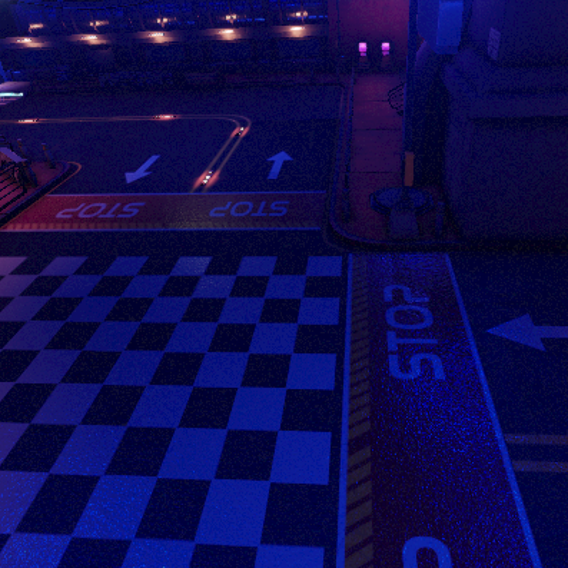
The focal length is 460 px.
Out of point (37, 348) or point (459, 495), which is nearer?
point (459, 495)

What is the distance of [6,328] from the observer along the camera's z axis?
37.5 feet

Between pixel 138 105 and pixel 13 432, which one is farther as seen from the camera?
pixel 138 105

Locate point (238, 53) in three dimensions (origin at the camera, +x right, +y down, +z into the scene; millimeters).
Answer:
(-3321, -17087, 32555)

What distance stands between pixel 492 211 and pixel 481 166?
1.34 meters

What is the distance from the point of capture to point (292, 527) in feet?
23.0

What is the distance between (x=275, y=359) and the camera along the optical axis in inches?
380

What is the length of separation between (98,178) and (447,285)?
1432cm

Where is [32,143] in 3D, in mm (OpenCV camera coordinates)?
(-12201, -6981, 22961)

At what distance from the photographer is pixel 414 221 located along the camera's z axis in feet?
40.0

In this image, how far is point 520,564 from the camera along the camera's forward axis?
20.4 feet

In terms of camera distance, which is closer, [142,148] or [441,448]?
[441,448]

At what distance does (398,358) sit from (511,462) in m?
2.72

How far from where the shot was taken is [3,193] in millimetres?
17555

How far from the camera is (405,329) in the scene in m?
9.93

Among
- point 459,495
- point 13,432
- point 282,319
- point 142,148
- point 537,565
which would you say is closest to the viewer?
point 537,565

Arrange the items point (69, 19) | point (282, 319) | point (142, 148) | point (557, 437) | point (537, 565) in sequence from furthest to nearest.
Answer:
point (69, 19) > point (142, 148) > point (282, 319) > point (557, 437) > point (537, 565)

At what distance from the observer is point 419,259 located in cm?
1196

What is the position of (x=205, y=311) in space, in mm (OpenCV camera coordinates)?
(-1804, 576, 11160)

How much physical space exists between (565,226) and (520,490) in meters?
7.51

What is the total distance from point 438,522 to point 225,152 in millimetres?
16701

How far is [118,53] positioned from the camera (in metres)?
33.8

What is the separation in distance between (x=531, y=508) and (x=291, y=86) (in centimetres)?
2787
